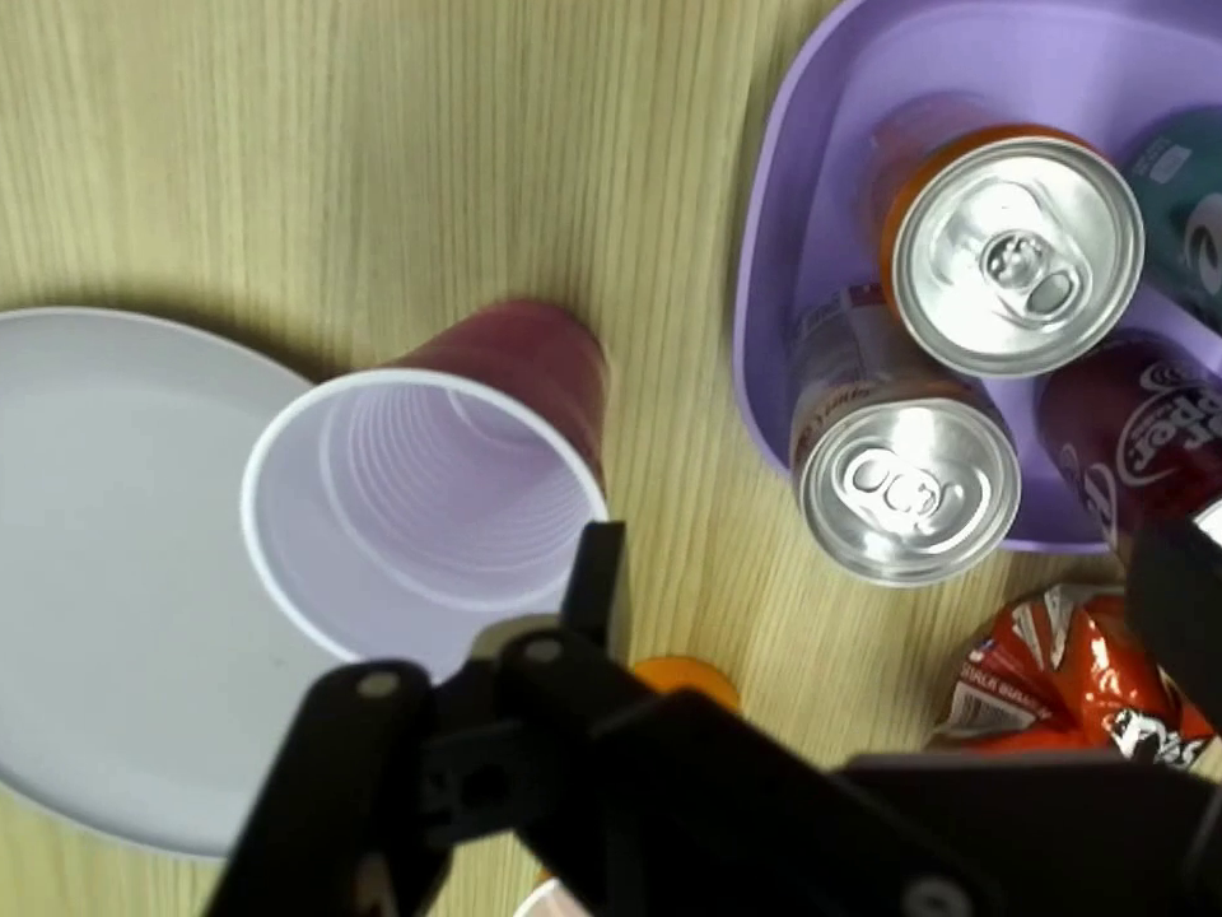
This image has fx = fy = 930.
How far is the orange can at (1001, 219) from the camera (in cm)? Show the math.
Physical size ≈ 5.4 cm
Edges: (945, 365), (1038, 124)
Apparent size = sqrt((1038 - 945)^2 + (365 - 124)^2) = 258 px
Distance from the camera = focal length * physical size / apparent size = 930 * 5.4 / 258 = 19.5 cm
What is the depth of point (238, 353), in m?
0.331
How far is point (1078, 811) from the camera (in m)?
0.091
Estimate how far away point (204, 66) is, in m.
0.301
